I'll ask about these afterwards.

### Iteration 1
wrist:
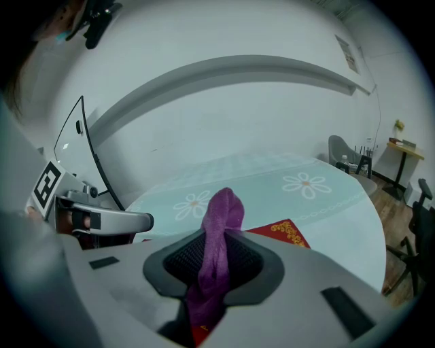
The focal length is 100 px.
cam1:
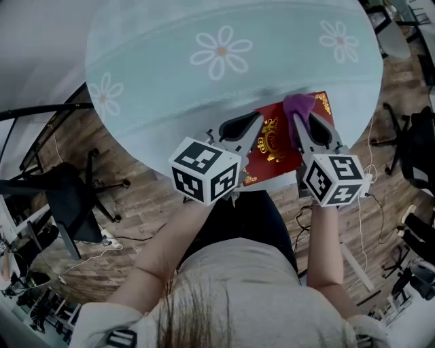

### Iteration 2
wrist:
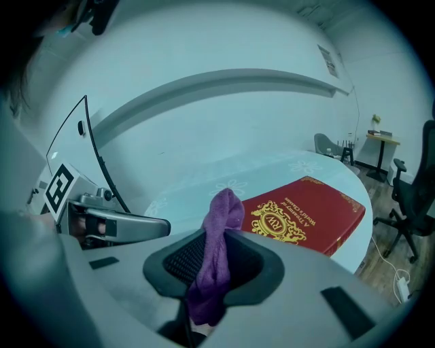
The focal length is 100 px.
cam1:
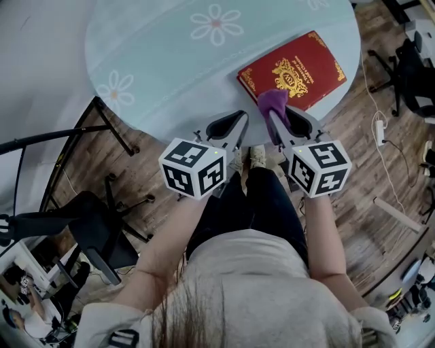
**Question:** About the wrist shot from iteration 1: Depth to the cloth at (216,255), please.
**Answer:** 9 cm

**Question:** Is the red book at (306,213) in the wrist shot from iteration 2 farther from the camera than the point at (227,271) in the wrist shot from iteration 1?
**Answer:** yep

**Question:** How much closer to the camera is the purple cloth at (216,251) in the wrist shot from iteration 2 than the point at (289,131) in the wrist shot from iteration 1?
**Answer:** 68 cm

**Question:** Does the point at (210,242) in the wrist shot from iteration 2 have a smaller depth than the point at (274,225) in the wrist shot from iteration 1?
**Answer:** yep

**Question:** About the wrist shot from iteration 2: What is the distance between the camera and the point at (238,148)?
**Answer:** 93 cm

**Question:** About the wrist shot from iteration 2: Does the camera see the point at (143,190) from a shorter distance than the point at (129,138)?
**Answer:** nope

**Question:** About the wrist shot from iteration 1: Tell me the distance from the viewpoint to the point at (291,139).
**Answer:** 79 cm

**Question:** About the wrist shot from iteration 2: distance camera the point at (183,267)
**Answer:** 6 cm

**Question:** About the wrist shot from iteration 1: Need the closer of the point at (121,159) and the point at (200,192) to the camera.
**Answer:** the point at (200,192)

